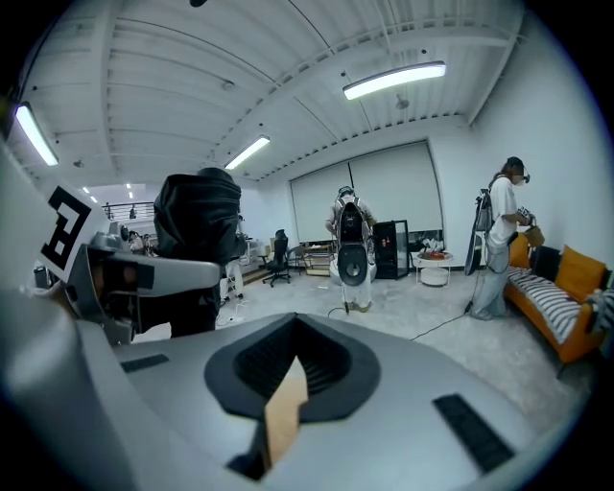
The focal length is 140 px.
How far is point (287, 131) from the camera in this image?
213.3cm

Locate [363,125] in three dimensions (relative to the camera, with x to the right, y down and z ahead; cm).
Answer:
(115.3, -224.1, 209.7)

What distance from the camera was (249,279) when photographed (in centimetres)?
322.5

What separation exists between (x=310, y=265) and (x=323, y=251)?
1.528 feet

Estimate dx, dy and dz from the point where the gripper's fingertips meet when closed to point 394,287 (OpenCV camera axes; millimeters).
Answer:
(1469, 586, 1874)

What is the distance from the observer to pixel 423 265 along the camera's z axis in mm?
1836

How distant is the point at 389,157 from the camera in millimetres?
2411

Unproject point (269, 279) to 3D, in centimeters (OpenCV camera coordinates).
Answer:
(-73.4, 77.6, 327.8)

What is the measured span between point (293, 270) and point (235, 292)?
65.07 inches

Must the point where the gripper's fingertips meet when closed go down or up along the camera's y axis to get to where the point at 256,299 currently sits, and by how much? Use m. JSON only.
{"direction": "down", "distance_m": 0.854}

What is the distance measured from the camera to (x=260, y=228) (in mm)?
4444

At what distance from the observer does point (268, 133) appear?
6.870 feet

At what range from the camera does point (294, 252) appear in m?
3.842

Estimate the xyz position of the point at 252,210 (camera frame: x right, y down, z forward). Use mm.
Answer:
(-1556, -1162, 4510)

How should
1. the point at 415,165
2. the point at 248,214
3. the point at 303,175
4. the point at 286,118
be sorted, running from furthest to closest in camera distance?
the point at 248,214
the point at 303,175
the point at 415,165
the point at 286,118

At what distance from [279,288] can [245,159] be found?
2.823m

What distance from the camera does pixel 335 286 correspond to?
2.456 meters

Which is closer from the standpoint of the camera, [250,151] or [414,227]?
[250,151]

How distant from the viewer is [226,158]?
252.1 centimetres

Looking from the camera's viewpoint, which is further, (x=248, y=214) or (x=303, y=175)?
(x=248, y=214)

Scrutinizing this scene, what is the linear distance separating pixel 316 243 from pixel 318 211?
2.653 feet

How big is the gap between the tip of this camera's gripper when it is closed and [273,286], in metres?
2.916

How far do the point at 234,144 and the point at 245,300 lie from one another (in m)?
2.767

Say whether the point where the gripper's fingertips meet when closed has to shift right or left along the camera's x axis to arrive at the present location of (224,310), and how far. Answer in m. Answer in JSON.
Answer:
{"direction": "left", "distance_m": 1.160}

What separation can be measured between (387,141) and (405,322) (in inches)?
121.44

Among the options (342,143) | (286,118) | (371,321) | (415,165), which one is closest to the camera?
(371,321)
